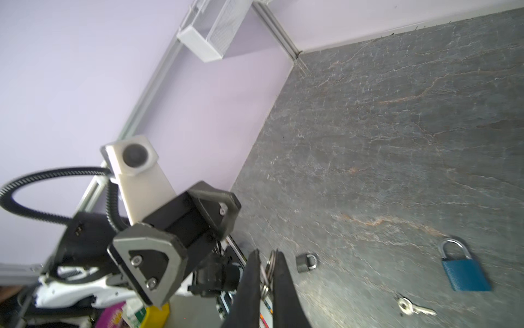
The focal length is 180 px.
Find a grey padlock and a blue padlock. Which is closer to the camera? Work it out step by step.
Grey padlock: at (306, 260), depth: about 41.8 cm
Blue padlock: at (463, 270), depth: about 25.3 cm
Comparison: 25.3 < 41.8
Closer: blue padlock
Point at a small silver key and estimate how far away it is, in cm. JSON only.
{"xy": [408, 308], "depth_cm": 28.4}
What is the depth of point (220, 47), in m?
0.494
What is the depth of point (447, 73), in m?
0.367
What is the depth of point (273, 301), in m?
0.063
